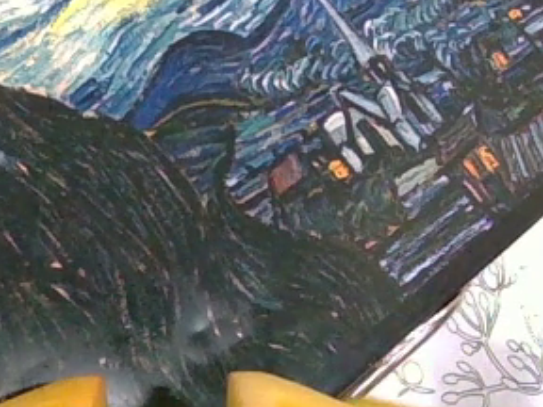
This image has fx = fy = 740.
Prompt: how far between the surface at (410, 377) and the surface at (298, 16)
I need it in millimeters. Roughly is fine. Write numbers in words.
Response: one hundred twenty-five millimetres

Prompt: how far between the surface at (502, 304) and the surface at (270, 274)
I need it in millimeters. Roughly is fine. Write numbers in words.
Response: one hundred forty-nine millimetres

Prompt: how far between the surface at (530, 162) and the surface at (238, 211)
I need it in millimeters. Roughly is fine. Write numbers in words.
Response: sixty millimetres

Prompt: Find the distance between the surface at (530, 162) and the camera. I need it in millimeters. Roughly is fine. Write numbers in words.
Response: one hundred forty-four millimetres

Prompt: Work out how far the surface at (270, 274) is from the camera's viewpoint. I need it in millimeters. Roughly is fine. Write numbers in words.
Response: one hundred sixteen millimetres

